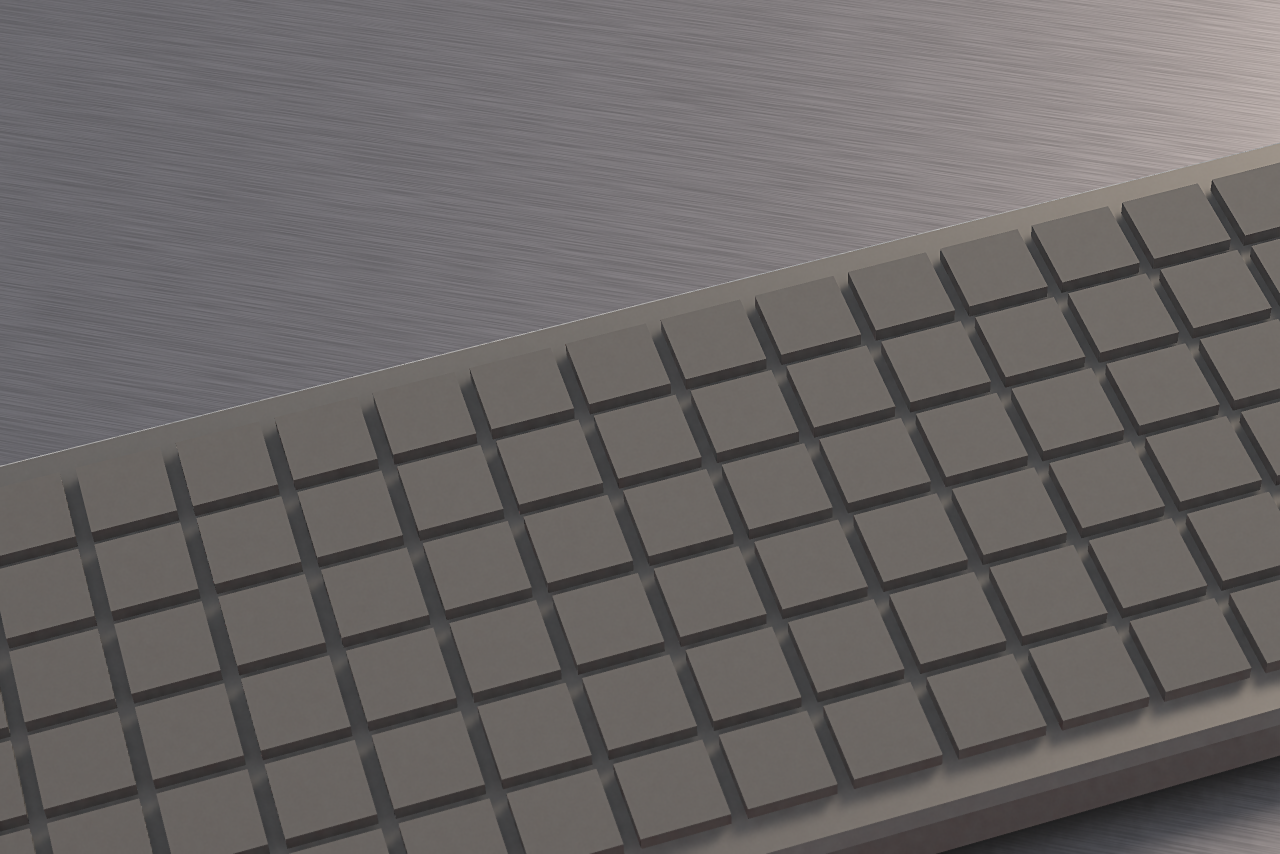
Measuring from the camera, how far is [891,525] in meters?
0.577

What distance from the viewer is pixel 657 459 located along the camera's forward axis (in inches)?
23.18

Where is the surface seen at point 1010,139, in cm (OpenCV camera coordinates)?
(7.7, -6.0, 66.2)

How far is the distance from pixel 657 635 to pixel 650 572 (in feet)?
0.055

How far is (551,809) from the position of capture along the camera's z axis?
1.772ft

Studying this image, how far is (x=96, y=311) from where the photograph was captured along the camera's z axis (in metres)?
0.641

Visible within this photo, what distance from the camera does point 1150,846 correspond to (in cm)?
55.1

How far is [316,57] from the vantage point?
686 millimetres

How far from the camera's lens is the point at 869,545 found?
1.883 feet

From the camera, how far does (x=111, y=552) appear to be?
22.82 inches

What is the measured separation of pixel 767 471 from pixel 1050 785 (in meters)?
0.082

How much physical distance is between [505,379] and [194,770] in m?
0.101

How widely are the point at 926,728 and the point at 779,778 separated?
0.089ft

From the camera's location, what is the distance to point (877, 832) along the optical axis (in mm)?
540

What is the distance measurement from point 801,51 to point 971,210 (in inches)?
2.30

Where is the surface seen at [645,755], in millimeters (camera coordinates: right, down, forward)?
(1, 56, 547)

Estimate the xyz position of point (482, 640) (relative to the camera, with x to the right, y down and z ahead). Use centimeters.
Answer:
(-2.8, 3.8, 56.4)

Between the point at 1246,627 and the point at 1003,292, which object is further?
the point at 1003,292

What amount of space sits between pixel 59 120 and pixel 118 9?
0.035 metres

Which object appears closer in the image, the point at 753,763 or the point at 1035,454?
the point at 753,763
